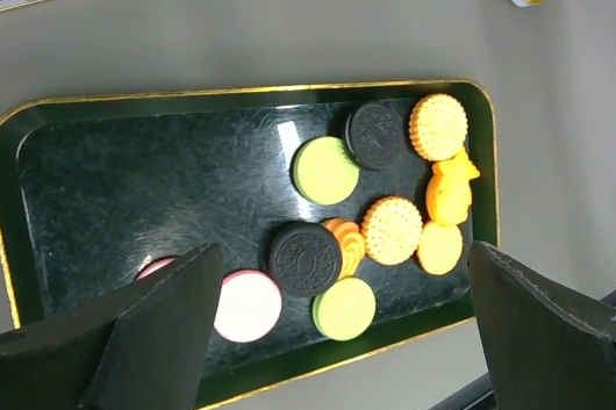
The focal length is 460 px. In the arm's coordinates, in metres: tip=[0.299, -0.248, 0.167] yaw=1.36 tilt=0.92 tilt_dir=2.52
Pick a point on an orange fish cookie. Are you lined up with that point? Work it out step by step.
Orange fish cookie: at (346, 230)
Going straight down, the gripper lands at: (235, 217)
Error right in the image ~ 0.071 m
Error up in the image ~ -0.011 m
Image right, in the arm's axes = (cos(yaw), sin(yaw)) = (cos(1.36), sin(1.36)) = (0.209, 0.978)
Image up, in the arm's axes = (-sin(yaw), cos(yaw)) = (-0.978, 0.209)
Move = error right * image right + error up * image up = 0.071 * (0.209, 0.978) + (-0.011) * (-0.978, 0.209) = (0.026, 0.067) m
New position = tip + move = (0.299, -0.248) + (0.026, 0.067) = (0.325, -0.181) m
Distance to move = sqrt(0.026**2 + 0.067**2) = 0.072 m
Lined up (within 0.02 m)? 0.072 >= 0.02, so no
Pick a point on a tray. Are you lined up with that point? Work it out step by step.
Tray: at (108, 184)
Going straight down, the gripper lands at: (235, 217)
Error right in the image ~ -0.070 m
Error up in the image ~ 0.022 m
Image right, in the arm's axes = (cos(yaw), sin(yaw)) = (cos(1.36), sin(1.36)) = (0.209, 0.978)
Image up, in the arm's axes = (-sin(yaw), cos(yaw)) = (-0.978, 0.209)
Move = error right * image right + error up * image up = -0.070 * (0.209, 0.978) + 0.022 * (-0.978, 0.209) = (-0.036, -0.064) m
New position = tip + move = (0.299, -0.248) + (-0.036, -0.064) = (0.263, -0.312) m
Distance to move = sqrt((-0.036)**2 + (-0.064)**2) = 0.073 m
Lined up (within 0.02 m)? 0.073 >= 0.02, so no
